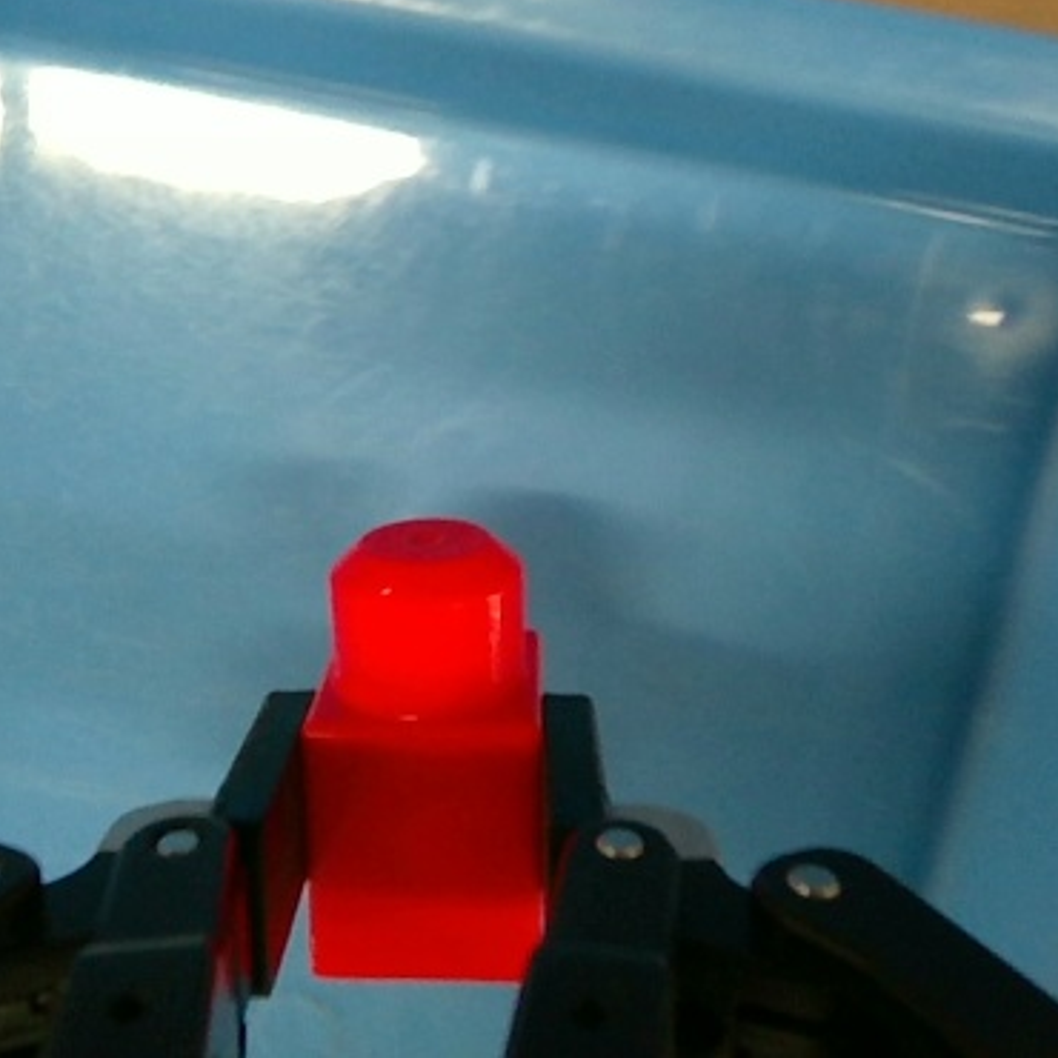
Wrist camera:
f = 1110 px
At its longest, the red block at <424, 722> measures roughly 60 mm.
